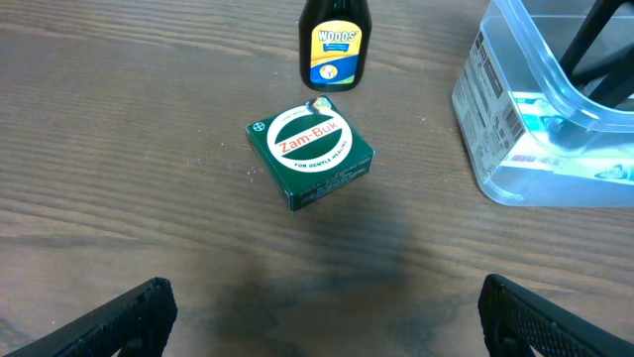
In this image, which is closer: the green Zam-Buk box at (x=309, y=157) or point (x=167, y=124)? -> That's the green Zam-Buk box at (x=309, y=157).
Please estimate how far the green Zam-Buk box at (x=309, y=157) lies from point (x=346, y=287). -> Straight line: 8.3cm.
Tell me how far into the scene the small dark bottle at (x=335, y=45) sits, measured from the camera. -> 23.4cm or so.
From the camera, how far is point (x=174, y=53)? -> Somewhere near 29.2cm.
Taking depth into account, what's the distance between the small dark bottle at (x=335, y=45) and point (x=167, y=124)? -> About 14.1cm apart.
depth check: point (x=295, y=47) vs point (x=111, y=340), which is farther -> It would be point (x=295, y=47).
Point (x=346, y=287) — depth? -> The camera is 19.0cm from point (x=346, y=287).
